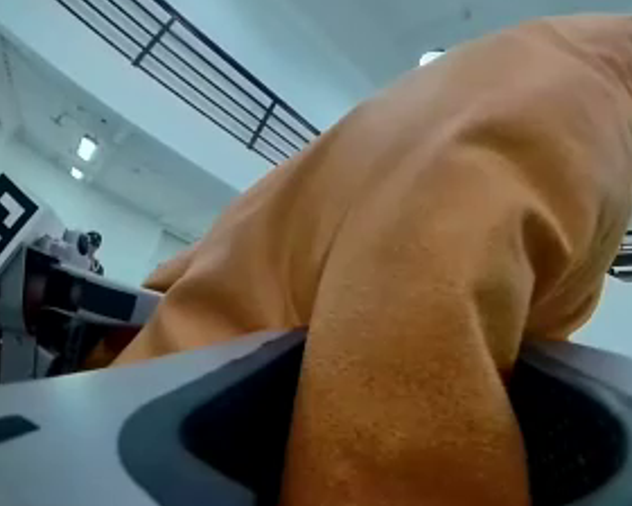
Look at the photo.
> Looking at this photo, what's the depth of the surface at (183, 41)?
roughly 133.1 inches
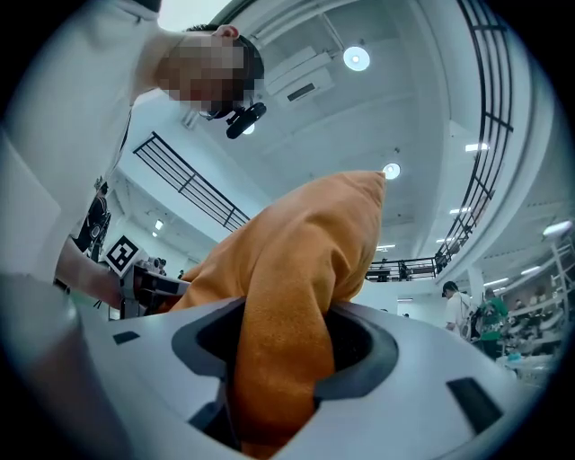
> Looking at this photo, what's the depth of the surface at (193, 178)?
roughly 126.1 inches
